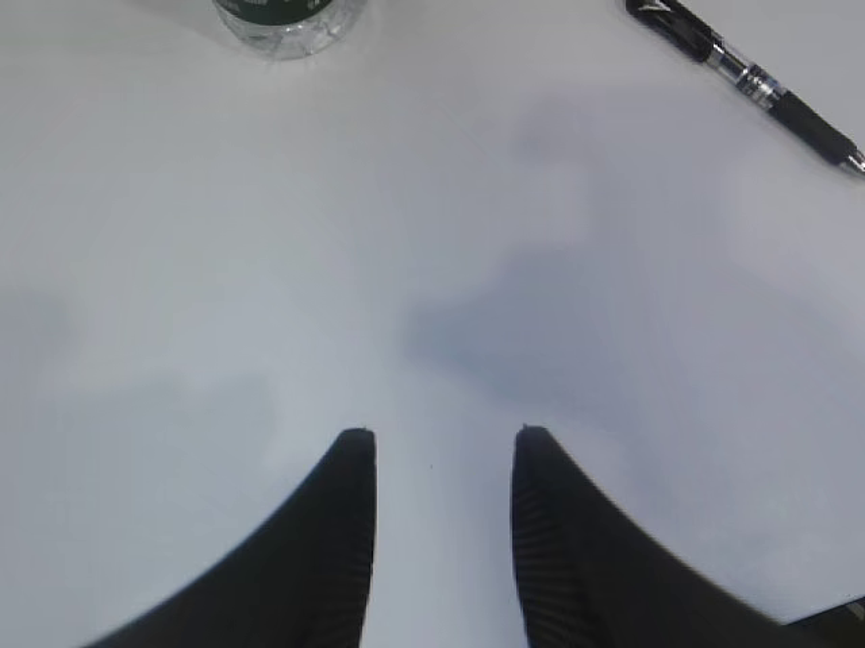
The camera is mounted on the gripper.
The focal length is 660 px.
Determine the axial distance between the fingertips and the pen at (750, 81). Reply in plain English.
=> Measured along the approach axis, the fingertips are short of the pen at (750, 81) by 20.9 centimeters.
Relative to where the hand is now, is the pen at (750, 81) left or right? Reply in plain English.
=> Horizontally, the pen at (750, 81) is offset from the gripper to the right.
